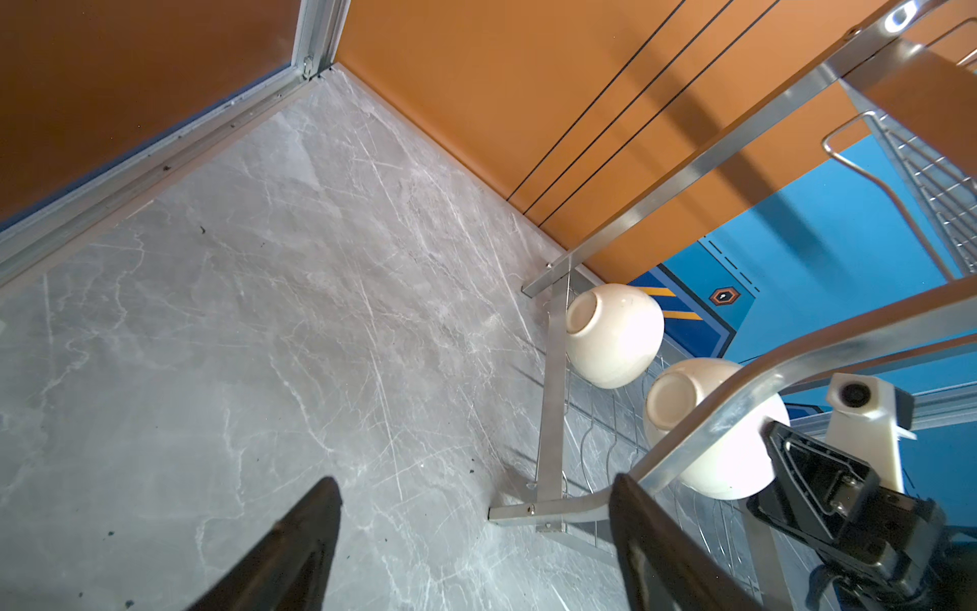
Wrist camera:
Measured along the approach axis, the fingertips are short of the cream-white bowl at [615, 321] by 24.1 centimeters.
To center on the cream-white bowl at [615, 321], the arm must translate right.
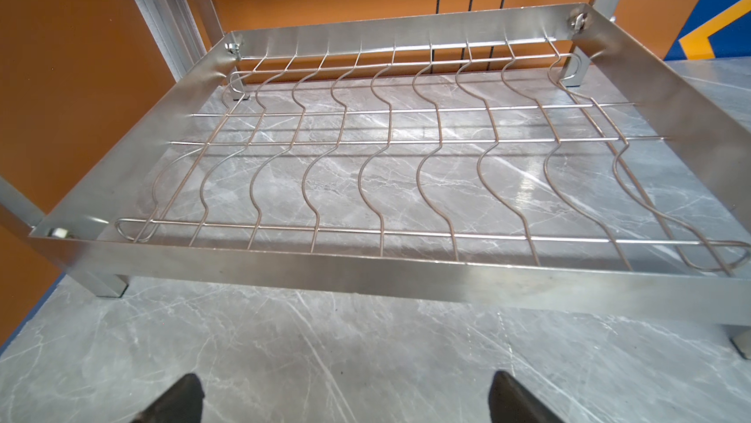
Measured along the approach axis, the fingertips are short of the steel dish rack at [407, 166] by 18.8 centimeters.
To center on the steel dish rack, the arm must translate right.
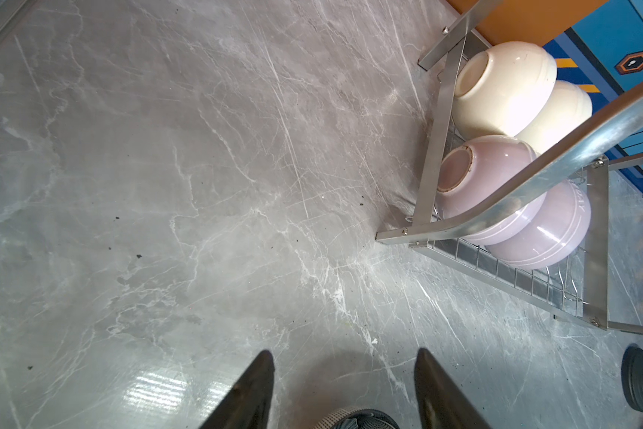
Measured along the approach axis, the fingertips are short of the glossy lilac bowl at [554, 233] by 15.7 centimeters.
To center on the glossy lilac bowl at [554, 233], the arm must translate right.
